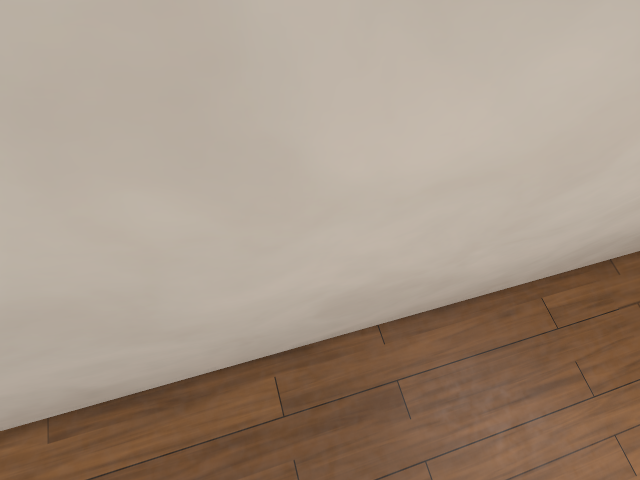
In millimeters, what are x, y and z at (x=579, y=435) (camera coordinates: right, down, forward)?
(987, 744, 1425)

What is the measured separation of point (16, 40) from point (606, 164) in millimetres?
724

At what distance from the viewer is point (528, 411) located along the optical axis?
144.1 cm

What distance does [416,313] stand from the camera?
1544mm

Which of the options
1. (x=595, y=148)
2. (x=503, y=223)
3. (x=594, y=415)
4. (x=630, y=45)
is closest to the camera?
(x=630, y=45)

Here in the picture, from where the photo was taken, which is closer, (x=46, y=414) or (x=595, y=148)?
(x=595, y=148)

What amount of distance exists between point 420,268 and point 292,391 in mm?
785

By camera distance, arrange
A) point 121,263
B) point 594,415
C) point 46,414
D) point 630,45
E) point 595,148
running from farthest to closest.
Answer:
1. point 594,415
2. point 46,414
3. point 595,148
4. point 121,263
5. point 630,45

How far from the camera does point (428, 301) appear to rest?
1343 millimetres

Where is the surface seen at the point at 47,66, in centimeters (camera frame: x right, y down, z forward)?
(-14.7, -9.3, 20.2)

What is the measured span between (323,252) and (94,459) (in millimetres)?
1199

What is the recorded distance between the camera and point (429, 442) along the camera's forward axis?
1355 millimetres

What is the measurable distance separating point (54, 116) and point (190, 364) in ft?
3.35

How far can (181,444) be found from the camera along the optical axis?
49.81 inches

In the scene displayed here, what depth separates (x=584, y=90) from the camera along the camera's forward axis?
14.82 inches

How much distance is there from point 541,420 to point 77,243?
65.69 inches

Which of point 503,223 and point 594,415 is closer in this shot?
point 503,223

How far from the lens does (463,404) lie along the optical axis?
1424 millimetres

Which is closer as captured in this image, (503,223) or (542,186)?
(542,186)

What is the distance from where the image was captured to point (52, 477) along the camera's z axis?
118.8cm

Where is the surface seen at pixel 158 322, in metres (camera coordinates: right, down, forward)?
(-0.285, 0.146, 0.662)

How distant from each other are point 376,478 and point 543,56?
1.38 meters

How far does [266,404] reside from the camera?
53.01 inches
